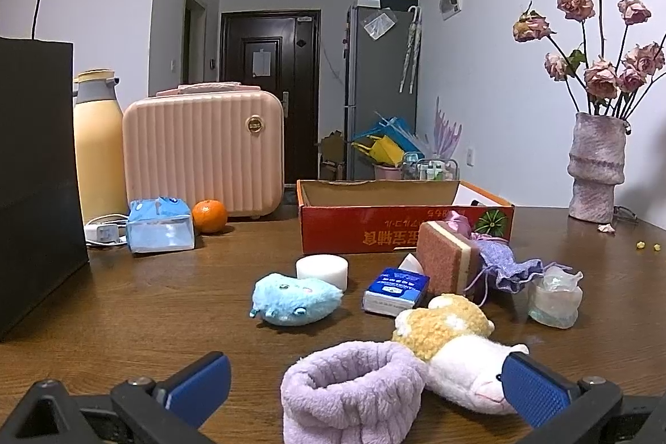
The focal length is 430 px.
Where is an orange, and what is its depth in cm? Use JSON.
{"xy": [209, 215], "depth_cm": 67.0}
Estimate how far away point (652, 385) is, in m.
0.30
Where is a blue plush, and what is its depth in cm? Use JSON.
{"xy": [292, 298], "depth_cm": 39.1}
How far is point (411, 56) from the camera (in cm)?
309.0
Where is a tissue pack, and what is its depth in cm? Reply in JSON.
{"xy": [160, 226], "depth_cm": 57.3}
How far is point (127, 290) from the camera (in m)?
0.46
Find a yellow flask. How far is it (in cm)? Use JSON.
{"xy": [96, 155], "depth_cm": 67.3}
